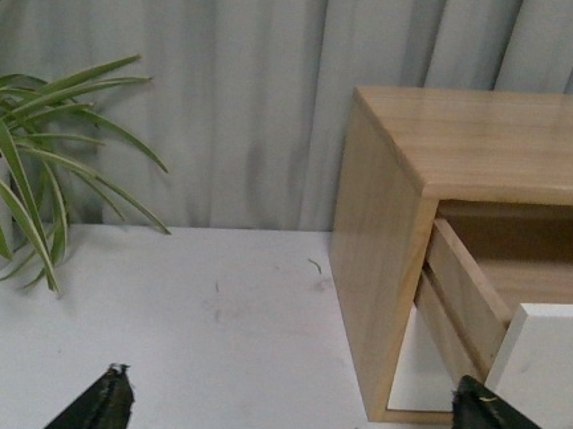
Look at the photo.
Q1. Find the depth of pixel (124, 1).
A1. About 0.554 m

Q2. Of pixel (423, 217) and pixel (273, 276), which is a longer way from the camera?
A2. Pixel (273, 276)

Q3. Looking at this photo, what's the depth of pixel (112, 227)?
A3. About 0.685 m

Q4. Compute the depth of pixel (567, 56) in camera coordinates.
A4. About 0.598 m

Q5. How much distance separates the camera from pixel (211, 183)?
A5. About 0.667 m

